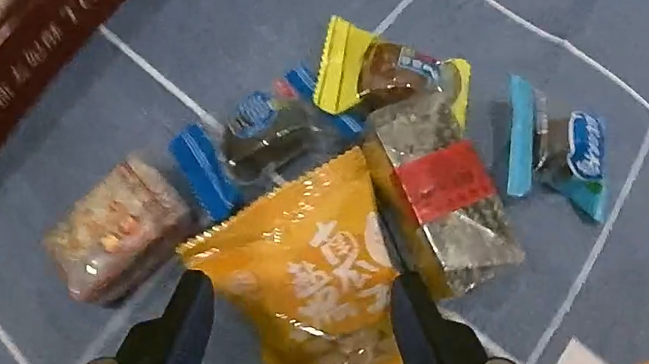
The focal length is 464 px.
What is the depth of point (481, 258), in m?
0.119
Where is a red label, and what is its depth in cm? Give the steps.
Pixel: (439, 193)
Edge pixels: (433, 152), (458, 209)
Apparent size = sqrt((458 - 433)**2 + (209 - 152)**2) = 62 px
Actual size ~ 1.8 cm
Depth = focal length * actual size / apparent size = 464 * 1.8 / 62 = 13.5 cm
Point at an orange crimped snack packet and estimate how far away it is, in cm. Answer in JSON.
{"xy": [315, 284], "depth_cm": 13.4}
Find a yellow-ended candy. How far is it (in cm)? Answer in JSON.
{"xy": [384, 67], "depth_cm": 15.8}
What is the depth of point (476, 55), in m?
0.184
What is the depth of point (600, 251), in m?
0.148
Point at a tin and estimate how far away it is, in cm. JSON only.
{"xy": [69, 17], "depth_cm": 18.6}
